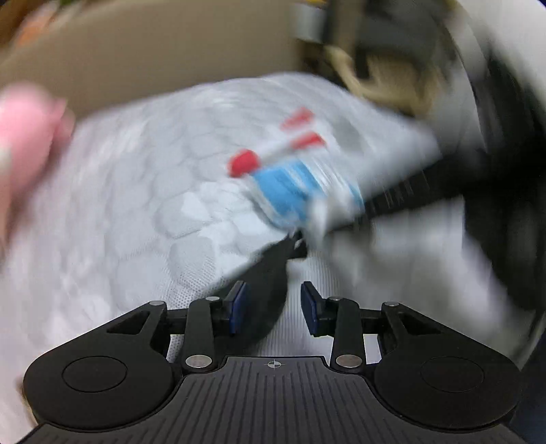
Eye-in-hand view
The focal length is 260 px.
depth from camera for the point at (x=147, y=118)
A rough figure will do. -> 20 in
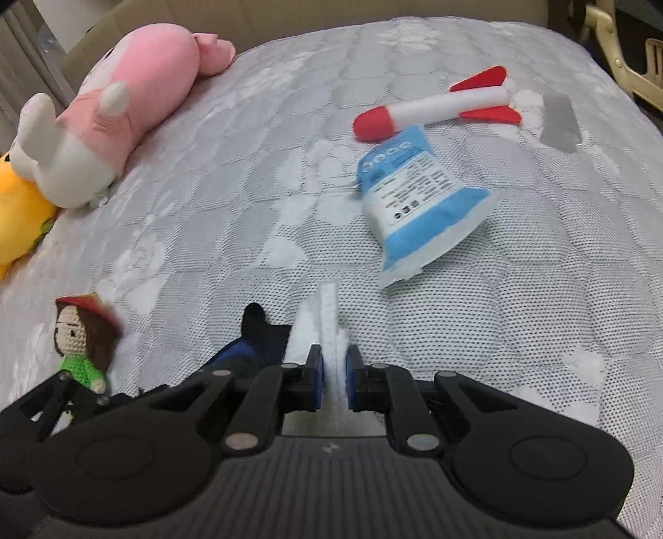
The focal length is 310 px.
depth from camera for the point at (x=247, y=221)
A rough figure will do. -> 10 in
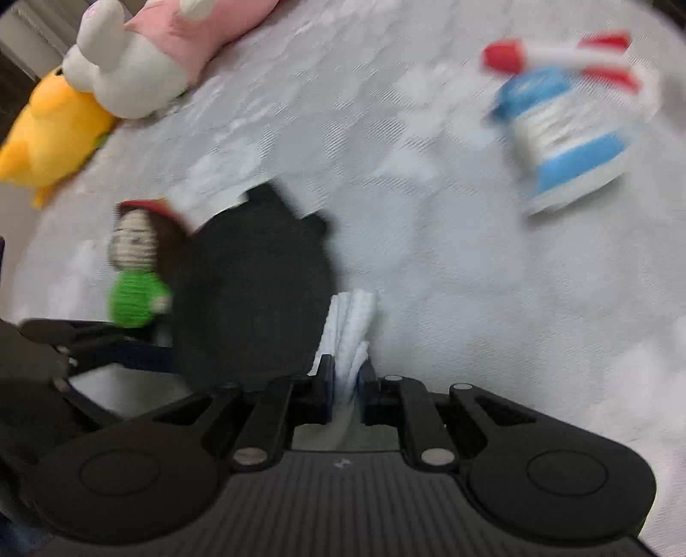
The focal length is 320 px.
depth from camera for the point at (x=349, y=298)
A rough figure will do. -> 6 in
